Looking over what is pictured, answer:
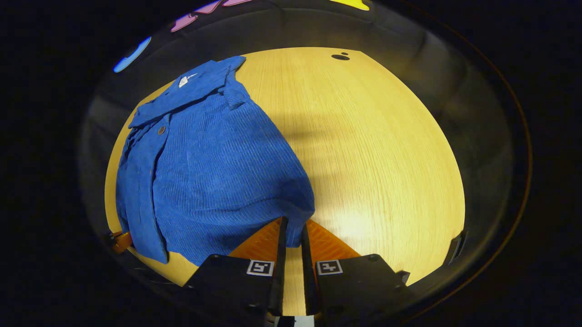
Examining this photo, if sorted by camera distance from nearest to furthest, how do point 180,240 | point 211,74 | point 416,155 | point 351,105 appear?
point 180,240, point 416,155, point 351,105, point 211,74

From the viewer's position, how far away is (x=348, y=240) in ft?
0.42

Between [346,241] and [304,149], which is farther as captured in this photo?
[304,149]

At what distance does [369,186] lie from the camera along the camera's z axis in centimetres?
15.0

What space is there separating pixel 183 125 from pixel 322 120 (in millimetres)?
240

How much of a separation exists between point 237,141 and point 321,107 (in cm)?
13.8

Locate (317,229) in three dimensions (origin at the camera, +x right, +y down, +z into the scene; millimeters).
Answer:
(23, 64, 120)

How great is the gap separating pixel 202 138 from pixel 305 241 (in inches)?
8.12

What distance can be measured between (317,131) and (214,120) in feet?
0.54

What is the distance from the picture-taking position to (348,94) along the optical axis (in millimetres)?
217

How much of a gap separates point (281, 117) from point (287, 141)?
50 millimetres

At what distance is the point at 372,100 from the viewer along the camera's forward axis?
20.9 cm

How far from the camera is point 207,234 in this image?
130 mm

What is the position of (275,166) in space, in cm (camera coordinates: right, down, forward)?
(-1.9, 0.0, 16.2)

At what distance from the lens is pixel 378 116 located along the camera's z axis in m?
0.19

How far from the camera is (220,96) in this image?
22.6cm

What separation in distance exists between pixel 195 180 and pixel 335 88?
287 millimetres

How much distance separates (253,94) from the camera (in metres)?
0.24

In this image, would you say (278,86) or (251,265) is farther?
(278,86)

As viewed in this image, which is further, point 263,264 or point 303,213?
point 303,213

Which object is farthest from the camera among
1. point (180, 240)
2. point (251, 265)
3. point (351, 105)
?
point (351, 105)

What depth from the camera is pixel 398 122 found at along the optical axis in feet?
0.60

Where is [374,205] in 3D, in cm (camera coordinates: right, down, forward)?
(9.3, 4.9, 14.0)
